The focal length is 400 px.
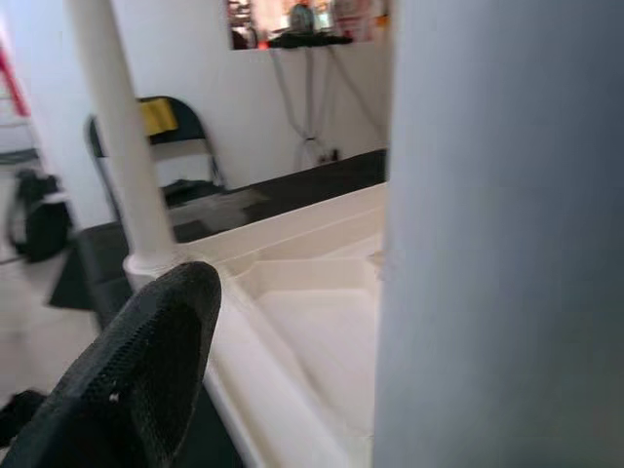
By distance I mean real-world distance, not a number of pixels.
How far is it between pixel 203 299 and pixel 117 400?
3.1 cm

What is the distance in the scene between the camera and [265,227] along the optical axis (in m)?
0.403

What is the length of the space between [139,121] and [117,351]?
0.347m

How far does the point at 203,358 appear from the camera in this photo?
0.268ft

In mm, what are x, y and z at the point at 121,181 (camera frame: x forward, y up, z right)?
(359, 43, -175)

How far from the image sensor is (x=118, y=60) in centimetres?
33.0

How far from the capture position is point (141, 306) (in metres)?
0.075

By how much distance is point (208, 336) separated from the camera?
0.279 feet

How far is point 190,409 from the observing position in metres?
0.075

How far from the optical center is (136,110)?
1.171ft

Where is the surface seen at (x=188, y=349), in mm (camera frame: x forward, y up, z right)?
(76, -23, -24)

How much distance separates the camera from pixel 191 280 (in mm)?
91

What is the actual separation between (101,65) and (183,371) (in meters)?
0.331

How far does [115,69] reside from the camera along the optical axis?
1.081ft

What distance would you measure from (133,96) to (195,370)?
1.118ft

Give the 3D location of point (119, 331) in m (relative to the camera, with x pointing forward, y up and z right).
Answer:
(0.069, -0.018, -0.034)
